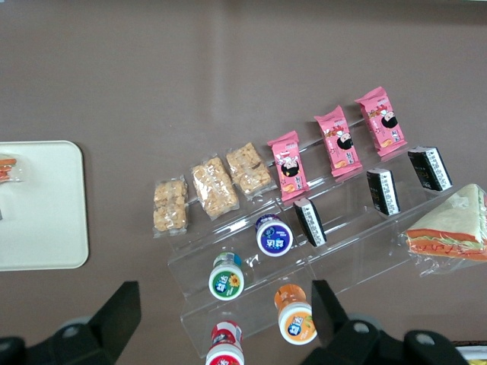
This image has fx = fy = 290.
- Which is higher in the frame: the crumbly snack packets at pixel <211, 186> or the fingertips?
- the crumbly snack packets at pixel <211, 186>
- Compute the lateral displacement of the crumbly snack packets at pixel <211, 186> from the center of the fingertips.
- 2.5 inches left
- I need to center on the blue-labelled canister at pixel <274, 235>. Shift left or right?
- right
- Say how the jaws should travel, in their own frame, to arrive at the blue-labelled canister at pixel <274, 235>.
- 2.0 inches right; 2.6 inches down; 11.5 inches forward
